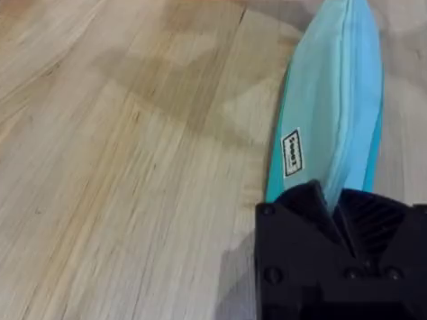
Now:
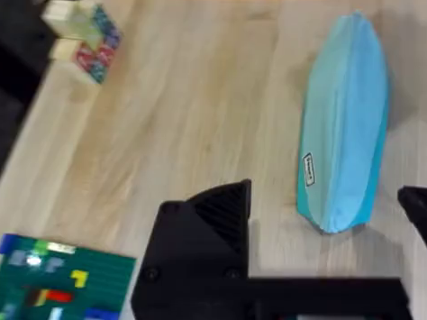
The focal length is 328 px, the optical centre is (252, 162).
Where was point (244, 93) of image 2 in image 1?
[198, 61]
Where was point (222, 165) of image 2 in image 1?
[154, 143]
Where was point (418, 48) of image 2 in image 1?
[398, 56]
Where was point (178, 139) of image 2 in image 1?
[92, 99]
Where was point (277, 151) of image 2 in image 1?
[235, 136]
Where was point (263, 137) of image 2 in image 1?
[218, 116]
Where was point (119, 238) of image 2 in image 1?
out of view
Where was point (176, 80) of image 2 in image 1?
[103, 29]
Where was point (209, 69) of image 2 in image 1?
[153, 27]
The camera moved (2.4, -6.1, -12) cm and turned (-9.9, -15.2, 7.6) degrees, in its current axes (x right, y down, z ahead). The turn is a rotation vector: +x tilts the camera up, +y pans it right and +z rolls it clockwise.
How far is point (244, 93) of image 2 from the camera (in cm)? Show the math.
Same point in image 1: (198, 61)
Lens distortion: small
With the camera's turn undone = (198, 61) rotated by (9.9, 15.2, -7.6) degrees = (267, -1)
Parallax in y = -1 - 93 = -94 px
Pixels from centre = -1 - 162 = -163 px
Depth = (focal length · move down - pixels from centre · move ahead) / parallax = (328 · (-6.1) - (-163) · (-12)) / (-94) = (-2000.8 - 1956) / (-94) = -3956.8 / (-94) = 42.1 cm
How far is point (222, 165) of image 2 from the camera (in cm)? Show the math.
Same point in image 1: (154, 143)
Lens distortion: small
With the camera's turn undone = (154, 143) rotated by (9.9, 15.2, -7.6) degrees = (237, 94)
Parallax in y = 94 - 165 = -71 px
Pixels from centre = 94 - 162 = -68 px
Depth = (focal length · move down - pixels from centre · move ahead) / parallax = (328 · (-6.1) - (-68) · (-12)) / (-71) = (-2000.8 - 816) / (-71) = -2816.8 / (-71) = 39.7 cm
